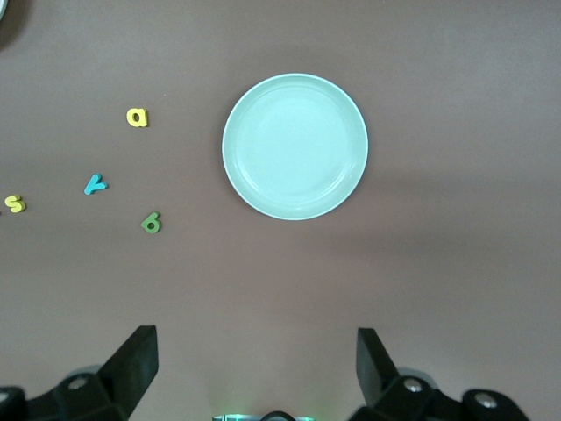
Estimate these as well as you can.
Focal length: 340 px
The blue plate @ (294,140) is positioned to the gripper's right.
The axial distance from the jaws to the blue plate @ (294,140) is 32.9 cm.
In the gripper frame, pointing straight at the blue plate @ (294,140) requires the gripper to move up.
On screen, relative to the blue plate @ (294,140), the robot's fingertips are lower.
